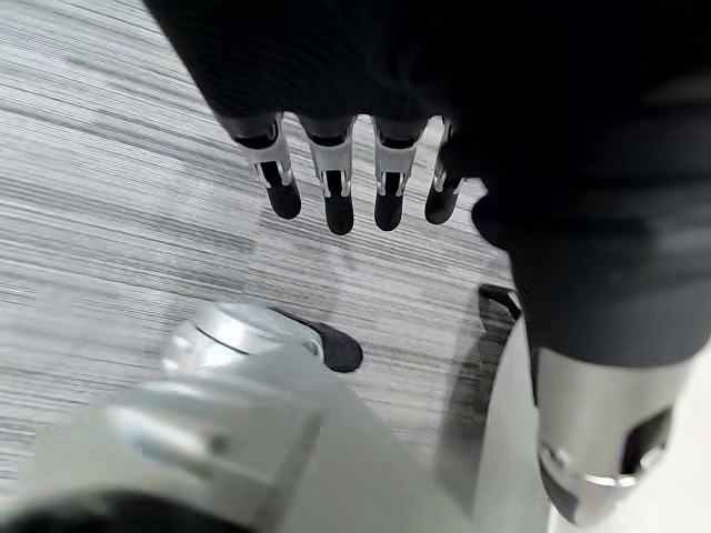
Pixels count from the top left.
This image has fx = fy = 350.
In this picture, how far from the camera is pixel column 531, row 508? Measure in mm. Just the number.

337

Which is closer: pixel column 211, row 77, pixel column 80, row 36?

pixel column 211, row 77

Camera-to-pixel column 233, row 267 range? Measure in mm. Just the number.

531

Distance of pixel column 81, row 20 from the lens? Measure in mm. Just the number.

497

Camera-to-pixel column 412, row 389 range? Measure in mm. Just the number.

591

If you stretched a string from pixel column 81, row 20 straight to pixel column 97, row 339, how long would it be? Measure in mm. Just the number.

461

What's the 3D distance pixel column 412, row 389 to pixel column 531, row 508? Measure in mm. Just the number.

269

How far does the camera sit from pixel column 97, row 339? Measure in mm. Just the number.

481

